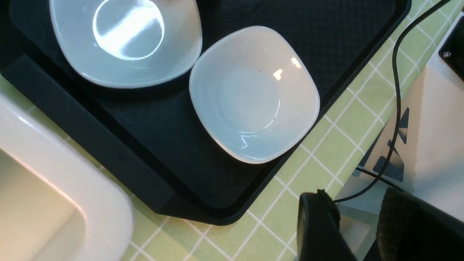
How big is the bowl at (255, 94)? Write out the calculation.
True size ≈ 12.8 cm
Edge pixels: (216, 43), (291, 147)
Apparent size = √((291 - 216)² + (147 - 43)²) = 128 px
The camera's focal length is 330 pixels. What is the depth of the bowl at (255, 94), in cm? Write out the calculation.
Depth = focal length · true size / apparent size = 330 · 12.8 / 128 = 33.0 cm
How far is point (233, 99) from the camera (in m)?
0.34
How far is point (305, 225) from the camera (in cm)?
9.6
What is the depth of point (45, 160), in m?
0.16
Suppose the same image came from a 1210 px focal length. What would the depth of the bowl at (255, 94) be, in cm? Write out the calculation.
Depth = focal length · true size / apparent size = 1210 · 12.8 / 128 = 121.0 cm
